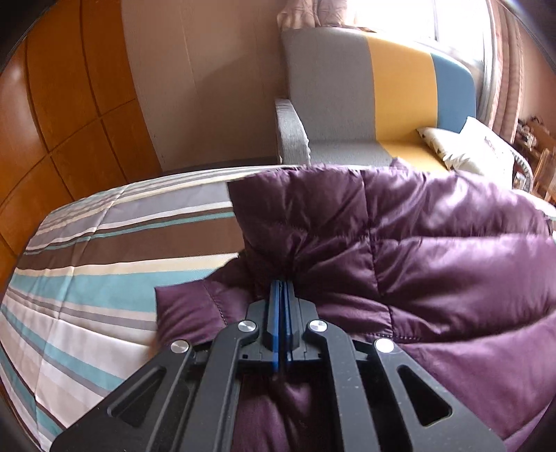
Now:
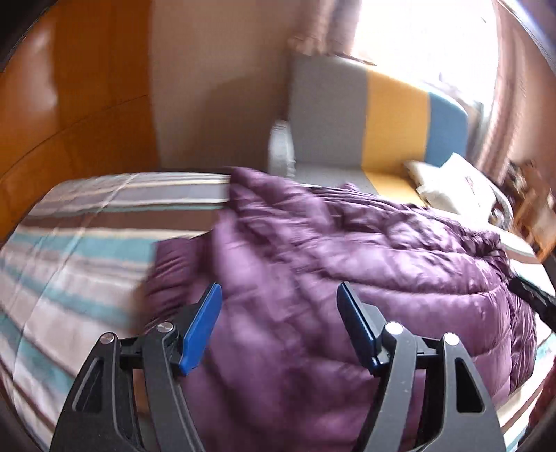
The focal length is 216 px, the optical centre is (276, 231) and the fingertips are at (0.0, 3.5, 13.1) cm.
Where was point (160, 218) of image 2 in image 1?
[162, 239]
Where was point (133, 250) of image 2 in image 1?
[132, 293]
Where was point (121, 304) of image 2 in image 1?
[127, 370]
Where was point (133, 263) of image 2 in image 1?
[134, 312]
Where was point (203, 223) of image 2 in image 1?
[218, 241]
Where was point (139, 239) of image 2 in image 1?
[138, 275]
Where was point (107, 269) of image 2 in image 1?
[106, 323]
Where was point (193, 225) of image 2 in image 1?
[204, 246]
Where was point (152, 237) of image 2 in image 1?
[154, 270]
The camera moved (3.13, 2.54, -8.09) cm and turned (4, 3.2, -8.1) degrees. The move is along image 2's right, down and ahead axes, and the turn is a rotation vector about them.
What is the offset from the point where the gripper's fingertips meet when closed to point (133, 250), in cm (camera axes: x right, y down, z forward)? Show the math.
In image 1: (132, 293)
Lens distortion: too large to triangulate
Depth ≈ 24.5 cm
Right of the camera ≈ -19.5 cm
Down from the camera ≈ 2.6 cm
Offset = (right, down, depth) − fingertips = (-19.5, 2.6, 24.5) − (0.0, 3.5, 13.1) = (-19.5, -0.9, 11.4) cm
Would the fingertips close on that exact spot? no
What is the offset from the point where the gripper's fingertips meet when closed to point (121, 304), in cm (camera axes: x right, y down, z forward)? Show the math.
In image 1: (127, 370)
Lens distortion: too large to triangulate
Depth ≈ 18.4 cm
Right of the camera ≈ -17.4 cm
Down from the camera ≈ 8.1 cm
Offset = (right, down, depth) − fingertips = (-17.4, 8.1, 18.4) − (0.0, 3.5, 13.1) = (-17.4, 4.6, 5.3) cm
Would the fingertips close on that exact spot? no
